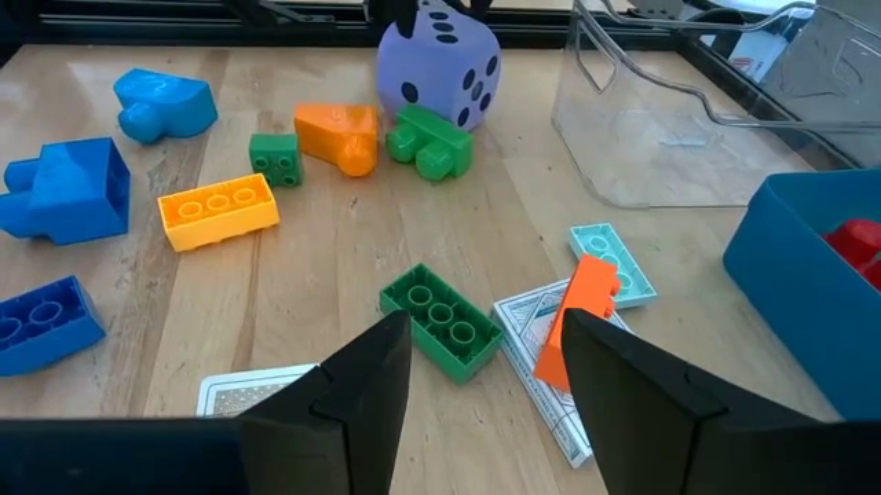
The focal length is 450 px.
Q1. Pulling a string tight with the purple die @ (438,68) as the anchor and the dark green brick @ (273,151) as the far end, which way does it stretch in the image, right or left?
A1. left

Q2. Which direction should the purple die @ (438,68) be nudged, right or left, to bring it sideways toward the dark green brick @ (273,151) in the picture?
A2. left

